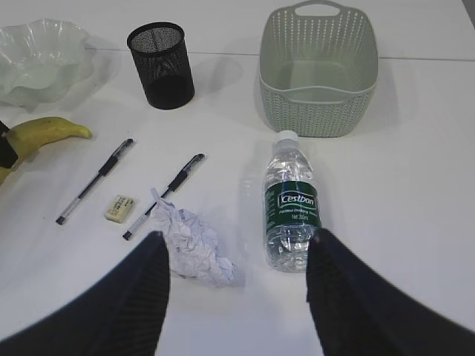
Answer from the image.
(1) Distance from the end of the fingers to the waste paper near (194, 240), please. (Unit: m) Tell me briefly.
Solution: Distance is 0.254 meters.
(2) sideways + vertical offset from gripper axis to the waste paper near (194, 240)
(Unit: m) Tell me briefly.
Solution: The gripper should go 0.038 meters left and 0.148 meters down.
